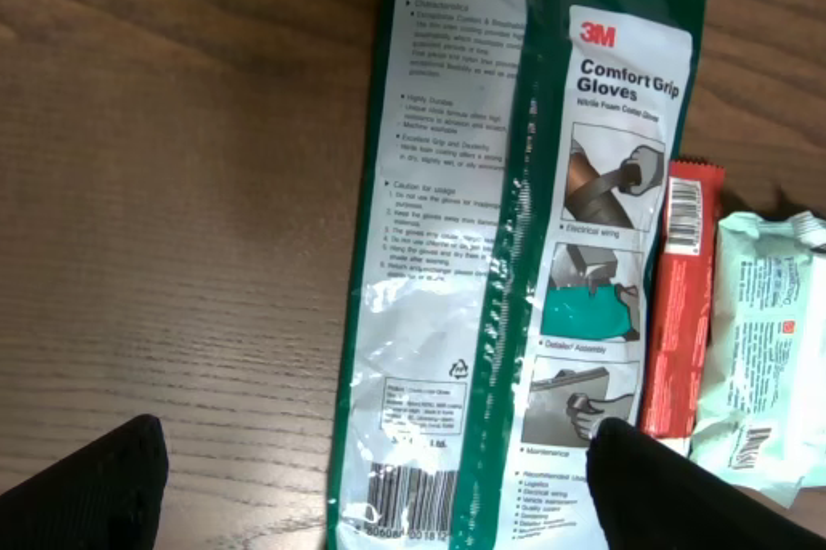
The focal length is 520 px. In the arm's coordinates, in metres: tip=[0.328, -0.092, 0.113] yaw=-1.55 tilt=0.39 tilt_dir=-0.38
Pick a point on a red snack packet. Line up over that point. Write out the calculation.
Red snack packet: pixel (688, 214)
Going straight down, the gripper lands at: (324, 313)
Gap right in the image ≈ 0.155 m
Gap up in the image ≈ 0.044 m
Image right, in the arm's axes = (cos(yaw), sin(yaw)) = (cos(-1.55), sin(-1.55)) = (0.021, -1.000)
Image up, in the arm's axes = (-sin(yaw), cos(yaw)) = (1.000, 0.021)
Move = gap right × image right + gap up × image up = 0.155 × (0.021, -1.000) + 0.044 × (1.000, 0.021) = (0.047, -0.154) m
Target = tip + move = (0.328, -0.092) + (0.047, -0.154) = (0.375, -0.246) m
Length of the move = √(0.047² + (-0.154)²) = 0.161 m
Lined up before the move (within 0.02 m)? 0.161 ≥ 0.02, so no
